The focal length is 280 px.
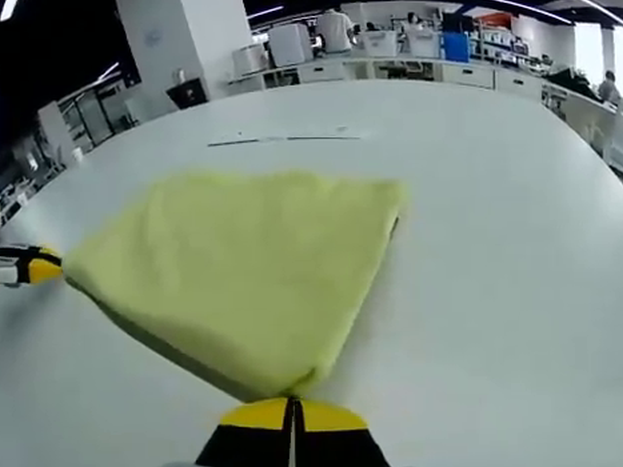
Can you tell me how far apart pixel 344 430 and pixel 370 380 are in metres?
0.047

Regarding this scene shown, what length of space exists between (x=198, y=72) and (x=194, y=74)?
0.054 m

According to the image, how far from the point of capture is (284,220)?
0.231 metres

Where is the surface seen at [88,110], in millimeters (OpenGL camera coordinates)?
(-4768, 2960, -4329)

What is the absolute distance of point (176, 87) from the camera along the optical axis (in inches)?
84.63

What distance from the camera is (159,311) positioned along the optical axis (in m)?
0.170

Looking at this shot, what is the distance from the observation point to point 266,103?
733 millimetres

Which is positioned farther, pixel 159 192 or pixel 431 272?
pixel 159 192

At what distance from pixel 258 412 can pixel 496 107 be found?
0.703 meters

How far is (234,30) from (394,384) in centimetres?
345.3

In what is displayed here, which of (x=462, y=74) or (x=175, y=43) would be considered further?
(x=175, y=43)

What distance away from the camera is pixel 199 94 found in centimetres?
232.7

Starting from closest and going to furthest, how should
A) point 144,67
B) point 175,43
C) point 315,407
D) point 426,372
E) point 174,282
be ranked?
point 315,407 → point 426,372 → point 174,282 → point 175,43 → point 144,67

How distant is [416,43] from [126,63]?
3.074 m

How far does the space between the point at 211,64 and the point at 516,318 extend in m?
3.023

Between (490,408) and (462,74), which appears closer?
(490,408)

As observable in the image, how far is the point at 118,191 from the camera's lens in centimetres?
43.1

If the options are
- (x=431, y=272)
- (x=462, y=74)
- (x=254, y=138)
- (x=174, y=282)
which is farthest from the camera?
(x=462, y=74)

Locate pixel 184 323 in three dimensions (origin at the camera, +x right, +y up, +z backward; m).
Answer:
(-0.080, -0.056, -0.158)

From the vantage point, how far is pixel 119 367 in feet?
0.460

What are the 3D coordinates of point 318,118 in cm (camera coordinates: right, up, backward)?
(1.5, 21.7, -49.7)

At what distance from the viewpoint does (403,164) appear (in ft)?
0.968

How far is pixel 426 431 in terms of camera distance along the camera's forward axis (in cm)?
9.4
